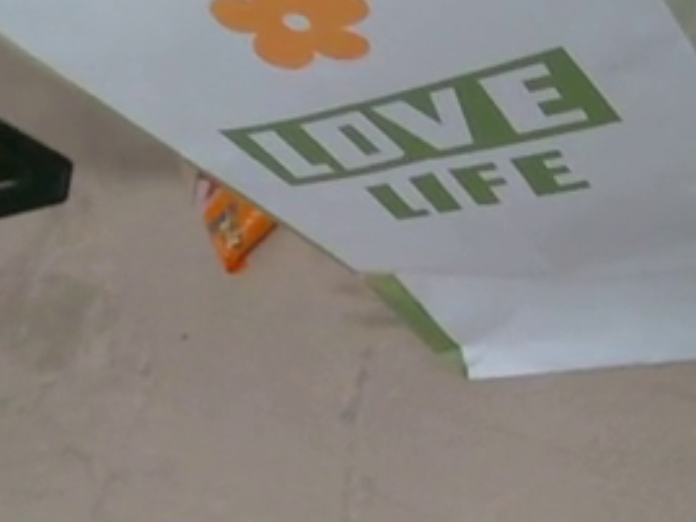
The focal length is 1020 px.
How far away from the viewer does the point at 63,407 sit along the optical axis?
0.407 metres

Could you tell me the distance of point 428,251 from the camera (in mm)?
236

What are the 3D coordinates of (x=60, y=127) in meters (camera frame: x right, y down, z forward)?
(-0.137, -0.064, 0.486)

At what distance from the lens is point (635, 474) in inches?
10.28

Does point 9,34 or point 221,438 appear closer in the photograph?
point 9,34

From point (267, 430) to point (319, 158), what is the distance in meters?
0.159

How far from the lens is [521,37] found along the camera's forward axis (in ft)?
0.512

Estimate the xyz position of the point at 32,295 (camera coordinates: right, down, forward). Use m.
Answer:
(-0.139, 0.015, 0.447)

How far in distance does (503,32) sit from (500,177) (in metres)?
0.046

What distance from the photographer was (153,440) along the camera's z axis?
36.9 centimetres

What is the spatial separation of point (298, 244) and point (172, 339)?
64 mm

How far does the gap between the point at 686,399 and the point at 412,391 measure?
8.4 centimetres

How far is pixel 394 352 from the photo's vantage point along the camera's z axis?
1.051ft

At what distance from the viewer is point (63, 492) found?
1.271 ft

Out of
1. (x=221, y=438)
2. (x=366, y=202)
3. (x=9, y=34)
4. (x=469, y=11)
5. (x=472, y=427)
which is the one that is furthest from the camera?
(x=221, y=438)

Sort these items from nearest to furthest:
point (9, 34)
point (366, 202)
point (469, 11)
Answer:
point (469, 11) → point (9, 34) → point (366, 202)

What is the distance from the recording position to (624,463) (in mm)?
264

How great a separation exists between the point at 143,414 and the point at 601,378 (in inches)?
7.00

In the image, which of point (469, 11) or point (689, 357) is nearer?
point (469, 11)

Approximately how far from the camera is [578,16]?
0.150 m

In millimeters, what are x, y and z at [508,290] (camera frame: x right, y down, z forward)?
(40, 7, 252)

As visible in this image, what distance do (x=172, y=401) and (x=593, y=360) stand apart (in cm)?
16.2

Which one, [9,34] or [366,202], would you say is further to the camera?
[366,202]
